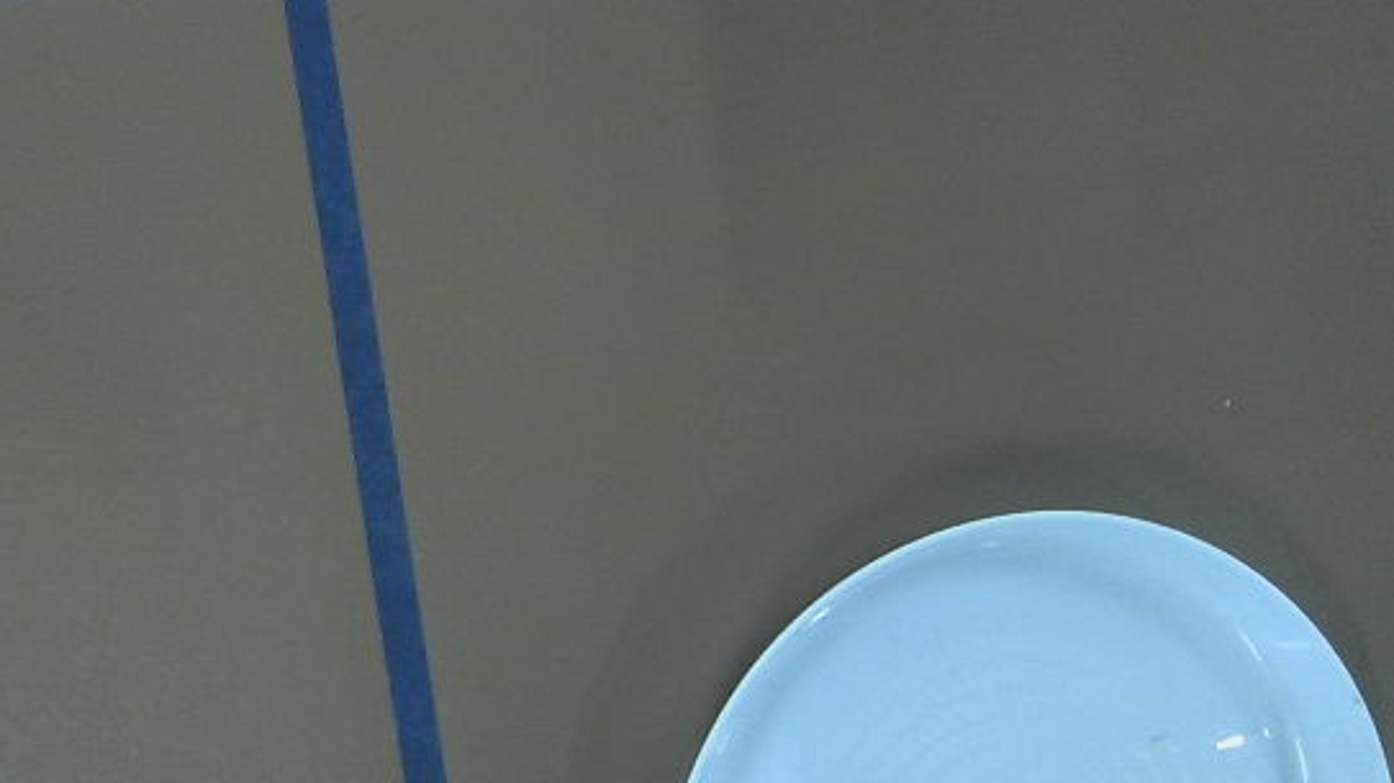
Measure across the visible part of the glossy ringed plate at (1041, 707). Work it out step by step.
Actual size ~ 16.3 cm
Edges: (730, 698), (1361, 698)
Size in the image = 1361 - 730 = 631 px
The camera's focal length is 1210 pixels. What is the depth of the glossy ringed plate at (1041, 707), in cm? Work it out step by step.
Distance from the camera = focal length * actual size / size in the image = 1210 * 16.3 / 631 = 31.3 cm
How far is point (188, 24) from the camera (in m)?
0.283
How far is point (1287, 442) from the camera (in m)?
0.314
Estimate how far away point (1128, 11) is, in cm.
30.8
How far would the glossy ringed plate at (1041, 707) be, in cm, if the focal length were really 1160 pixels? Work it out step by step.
Distance from the camera = focal length * actual size / size in the image = 1160 * 16.3 / 631 = 30.0 cm
